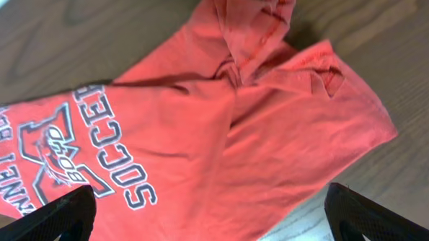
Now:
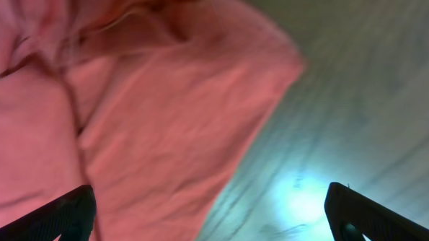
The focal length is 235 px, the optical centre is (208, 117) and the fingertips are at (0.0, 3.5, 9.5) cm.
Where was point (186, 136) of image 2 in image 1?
[297, 152]
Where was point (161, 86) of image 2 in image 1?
[295, 115]
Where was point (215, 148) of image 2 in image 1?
[315, 166]
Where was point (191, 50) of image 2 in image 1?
[323, 100]
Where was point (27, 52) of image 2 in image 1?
[226, 69]
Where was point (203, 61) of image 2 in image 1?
[329, 109]
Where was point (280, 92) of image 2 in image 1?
[374, 145]
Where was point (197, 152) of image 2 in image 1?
[300, 165]
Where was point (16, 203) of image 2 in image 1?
[169, 156]
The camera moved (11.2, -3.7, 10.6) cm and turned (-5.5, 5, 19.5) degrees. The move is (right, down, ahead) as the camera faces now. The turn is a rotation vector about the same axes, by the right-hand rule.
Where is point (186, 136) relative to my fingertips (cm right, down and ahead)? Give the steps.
In image 1: (297, 152)
Lens distortion: small
Corrected for the turn = (297, 152) rotated by (5.5, -5, -19.5) degrees = (277, 102)
Disparity in x = 277 - 186 = 91 px
Pixels from centre = 277 - 208 = 69 px
Depth = (focal length · move right - pixels from centre · move ahead) / disparity = (235 · 11.2 - 69 · 10.6) / 91 = (2632 - 731.4) / 91 = 1900.6 / 91 = 20.9 cm
Right of the camera = (x - centre x) · depth / focal length = (186 - 208) · 20.9 / 235 = -2.0 cm
Down from the camera = (y - centre y) · depth / focal length = (136 - 117) · 20.9 / 235 = 1.7 cm
Offset = (right, down, depth) - fingertips = (-2.0, 1.7, 20.9) - (0.0, 3.5, 9.5) = (-2.0, -1.8, 11.4) cm
Between the fingers? no
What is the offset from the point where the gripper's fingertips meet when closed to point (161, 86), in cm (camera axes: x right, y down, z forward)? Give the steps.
In image 1: (295, 115)
Lens distortion: small
Corrected for the turn = (295, 115) rotated by (5.5, -5, -19.5) degrees = (264, 68)
Disparity in x = 264 - 161 = 103 px
Pixels from centre = 264 - 208 = 56 px
Depth = (focal length · move right - pixels from centre · move ahead) / disparity = (235 · 11.2 - 56 · 10.6) / 103 = (2632 - 593.6) / 103 = 2038.4 / 103 = 19.8 cm
Right of the camera = (x - centre x) · depth / focal length = (161 - 208) · 19.8 / 235 = -4.0 cm
Down from the camera = (y - centre y) · depth / focal length = (86 - 117) · 19.8 / 235 = -2.6 cm
Offset = (right, down, depth) - fingertips = (-4.0, -2.6, 19.8) - (0.0, 3.5, 9.5) = (-4.0, -6.1, 10.3) cm
Between the fingers? no
